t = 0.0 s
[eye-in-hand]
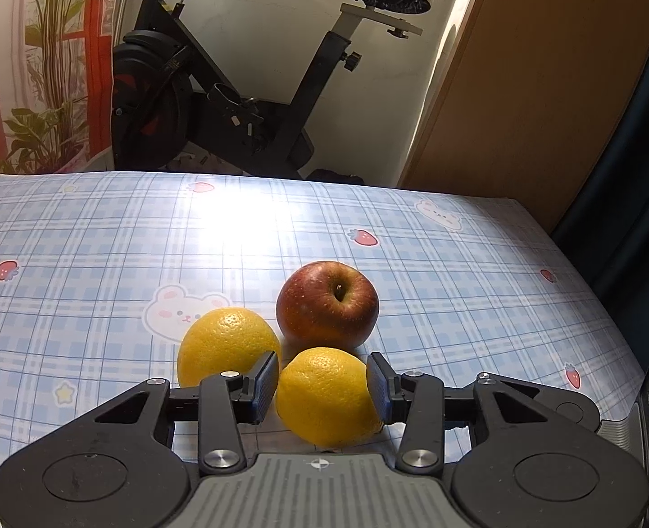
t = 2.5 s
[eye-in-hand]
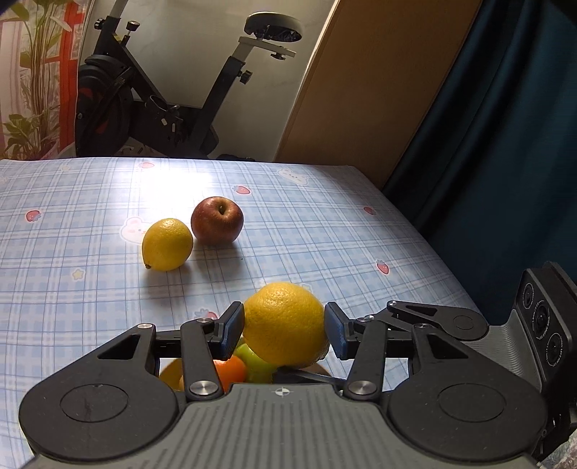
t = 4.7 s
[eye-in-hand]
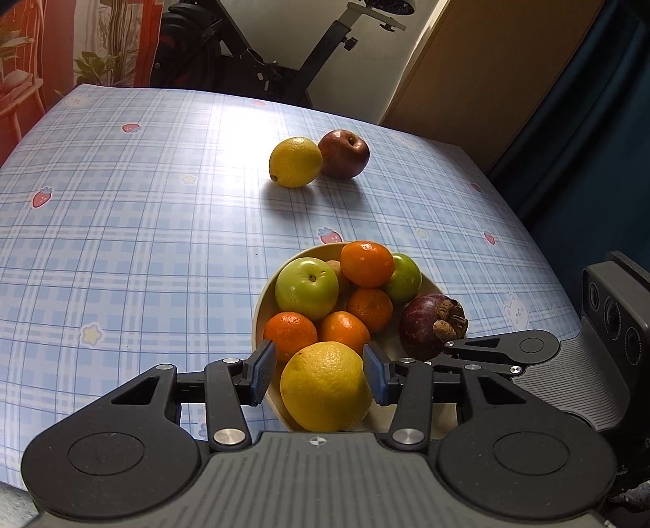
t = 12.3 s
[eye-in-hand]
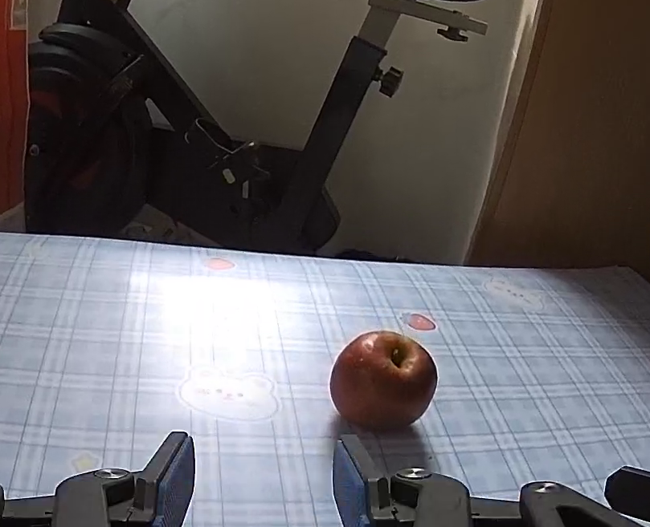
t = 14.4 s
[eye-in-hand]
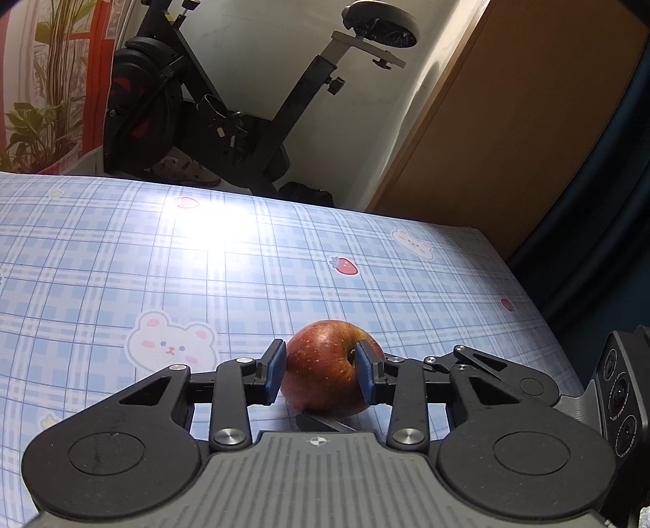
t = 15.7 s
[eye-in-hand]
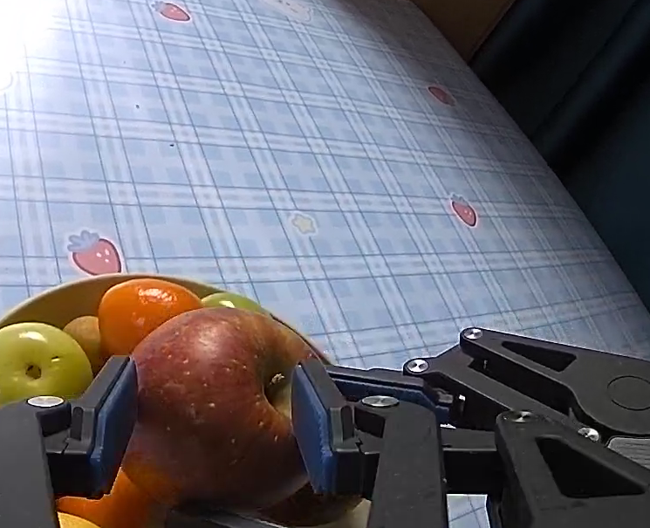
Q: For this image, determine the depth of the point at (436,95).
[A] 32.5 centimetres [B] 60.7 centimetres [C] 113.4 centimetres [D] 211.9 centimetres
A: [B] 60.7 centimetres
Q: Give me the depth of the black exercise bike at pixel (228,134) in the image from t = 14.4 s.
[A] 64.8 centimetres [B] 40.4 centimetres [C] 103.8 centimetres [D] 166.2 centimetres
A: [A] 64.8 centimetres
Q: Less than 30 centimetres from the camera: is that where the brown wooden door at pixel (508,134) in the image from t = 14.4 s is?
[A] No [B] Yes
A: [A] No
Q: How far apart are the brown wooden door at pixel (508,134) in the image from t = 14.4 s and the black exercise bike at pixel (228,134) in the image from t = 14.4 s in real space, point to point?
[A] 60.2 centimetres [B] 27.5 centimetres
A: [A] 60.2 centimetres
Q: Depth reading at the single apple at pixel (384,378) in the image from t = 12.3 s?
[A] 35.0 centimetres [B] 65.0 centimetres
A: [A] 35.0 centimetres
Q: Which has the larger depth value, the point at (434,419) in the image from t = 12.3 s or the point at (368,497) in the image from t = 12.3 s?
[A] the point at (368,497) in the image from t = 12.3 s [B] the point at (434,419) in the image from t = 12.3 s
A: [B] the point at (434,419) in the image from t = 12.3 s
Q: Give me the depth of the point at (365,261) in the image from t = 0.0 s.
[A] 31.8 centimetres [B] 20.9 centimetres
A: [A] 31.8 centimetres
